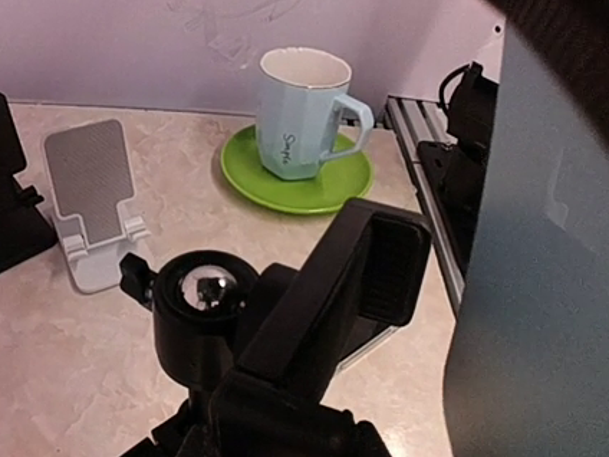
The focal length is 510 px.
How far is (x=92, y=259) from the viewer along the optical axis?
37.5 cm

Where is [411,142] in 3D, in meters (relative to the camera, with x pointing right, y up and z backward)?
(0.128, 0.101, -0.592)

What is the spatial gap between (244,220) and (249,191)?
0.028 metres

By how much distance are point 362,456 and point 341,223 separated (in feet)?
0.197

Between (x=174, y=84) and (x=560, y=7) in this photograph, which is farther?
(x=174, y=84)

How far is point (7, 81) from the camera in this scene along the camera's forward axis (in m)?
0.599

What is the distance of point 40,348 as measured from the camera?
32.1 cm

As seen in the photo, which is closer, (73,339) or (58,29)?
(73,339)

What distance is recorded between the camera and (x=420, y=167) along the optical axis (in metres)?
0.550

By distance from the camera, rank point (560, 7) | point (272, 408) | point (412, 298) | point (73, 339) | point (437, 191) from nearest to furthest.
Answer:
point (560, 7)
point (272, 408)
point (412, 298)
point (73, 339)
point (437, 191)

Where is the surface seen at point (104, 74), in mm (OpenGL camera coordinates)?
(-264, 202, -612)

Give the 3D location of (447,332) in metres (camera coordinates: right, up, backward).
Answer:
(0.114, -0.083, -0.389)

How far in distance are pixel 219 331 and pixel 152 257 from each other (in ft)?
0.890

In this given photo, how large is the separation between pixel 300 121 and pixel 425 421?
0.266m

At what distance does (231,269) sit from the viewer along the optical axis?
15.3 centimetres

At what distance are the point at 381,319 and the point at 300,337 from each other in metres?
0.055

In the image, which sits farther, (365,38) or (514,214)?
(365,38)

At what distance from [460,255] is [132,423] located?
12.18 inches

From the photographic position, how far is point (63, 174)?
335mm

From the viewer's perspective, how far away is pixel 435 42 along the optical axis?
61.4 centimetres

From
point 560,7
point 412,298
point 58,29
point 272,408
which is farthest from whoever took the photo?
point 58,29

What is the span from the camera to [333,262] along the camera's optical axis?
109 mm

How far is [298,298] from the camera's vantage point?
9.9 cm
